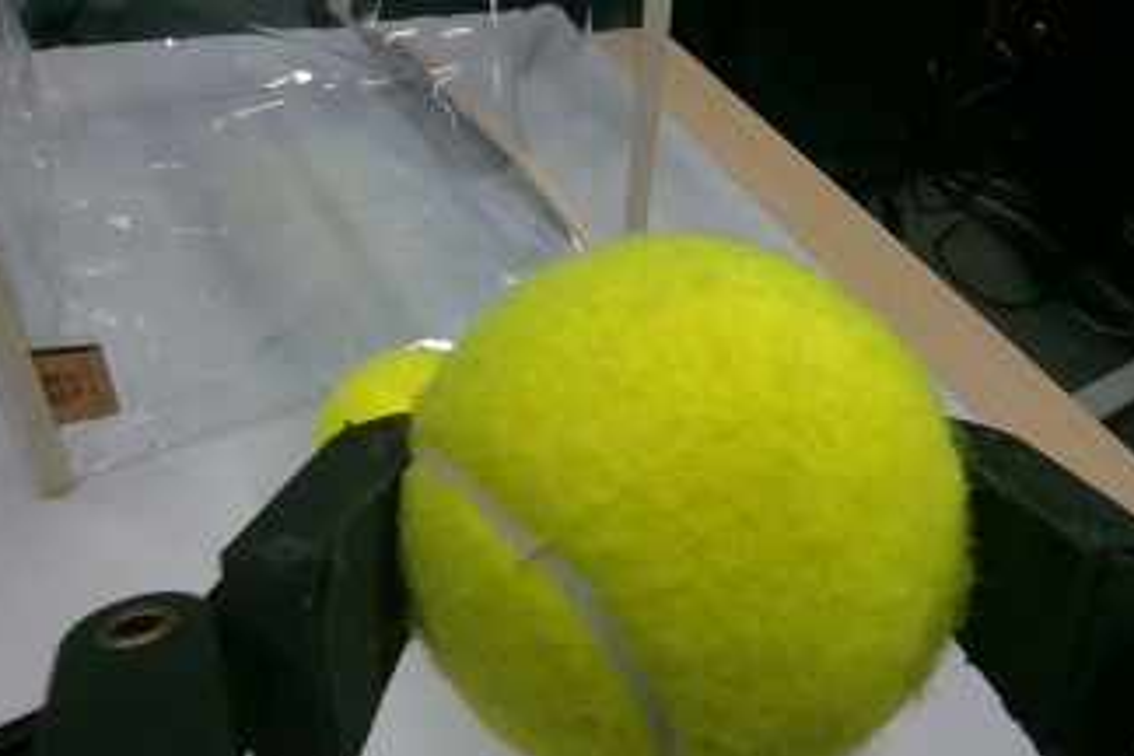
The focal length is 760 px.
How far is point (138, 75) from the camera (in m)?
0.388
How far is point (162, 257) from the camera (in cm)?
32.2
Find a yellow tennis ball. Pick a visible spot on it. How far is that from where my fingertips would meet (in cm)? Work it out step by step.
Where the fingertips would meet: at (664, 463), depth ≈ 11.2 cm
Yellow tennis ball: at (684, 509), depth ≈ 6.8 cm
Ahead = object depth - fingertip depth = 6.8 - 11.2 = -4.4 cm
Right of the fingertips ≈ -0.2 cm
Down from the fingertips ≈ 0.2 cm
Straight-line distance = √(ahead² + right² + down²) = √((-4.4)² + (-0.2)² + 0.2²) = 4.4 cm
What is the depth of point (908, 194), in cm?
168.2
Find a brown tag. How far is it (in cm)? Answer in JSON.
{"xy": [78, 383], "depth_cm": 22.9}
